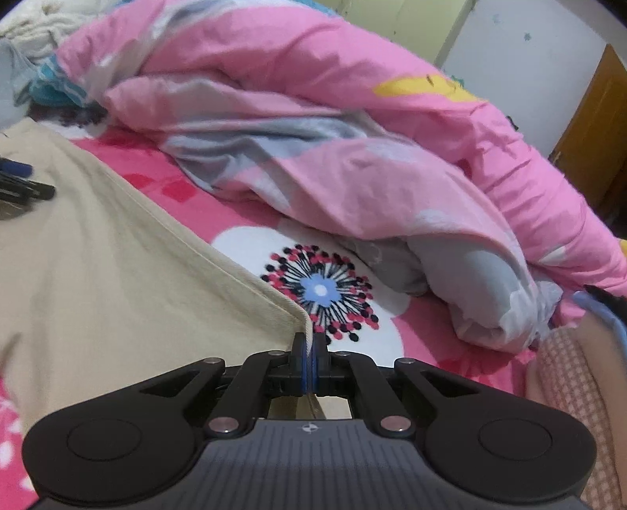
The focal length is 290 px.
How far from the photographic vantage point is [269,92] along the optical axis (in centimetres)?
34.3

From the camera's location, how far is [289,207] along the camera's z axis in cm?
33.8

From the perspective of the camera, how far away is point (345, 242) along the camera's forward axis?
1.207ft

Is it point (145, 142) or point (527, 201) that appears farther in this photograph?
point (145, 142)

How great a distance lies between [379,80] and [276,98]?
13.0cm

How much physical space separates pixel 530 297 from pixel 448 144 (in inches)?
8.11

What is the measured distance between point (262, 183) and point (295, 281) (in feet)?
0.396

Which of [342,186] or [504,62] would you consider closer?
[342,186]

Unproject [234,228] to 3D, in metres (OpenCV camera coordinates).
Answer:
(-0.094, -0.031, 0.339)

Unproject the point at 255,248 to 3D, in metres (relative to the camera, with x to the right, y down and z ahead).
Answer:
(-0.065, -0.008, 0.328)

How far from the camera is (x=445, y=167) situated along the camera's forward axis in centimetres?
28.7

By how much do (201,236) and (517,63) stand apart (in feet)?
7.857

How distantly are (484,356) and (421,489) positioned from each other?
14.51 inches

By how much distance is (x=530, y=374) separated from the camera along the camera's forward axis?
0.307 metres

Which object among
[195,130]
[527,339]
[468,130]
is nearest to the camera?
[527,339]

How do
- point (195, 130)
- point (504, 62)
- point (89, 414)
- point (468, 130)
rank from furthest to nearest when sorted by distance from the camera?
point (504, 62) → point (195, 130) → point (468, 130) → point (89, 414)

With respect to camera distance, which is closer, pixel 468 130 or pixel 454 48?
pixel 468 130

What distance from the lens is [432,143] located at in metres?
0.330

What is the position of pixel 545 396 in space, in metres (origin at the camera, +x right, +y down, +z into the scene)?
(0.287, 0.169, 0.244)

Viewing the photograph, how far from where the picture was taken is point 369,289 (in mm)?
344

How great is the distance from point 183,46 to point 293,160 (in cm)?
23.2

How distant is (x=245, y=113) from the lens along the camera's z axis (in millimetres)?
339

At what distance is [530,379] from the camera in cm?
29.9
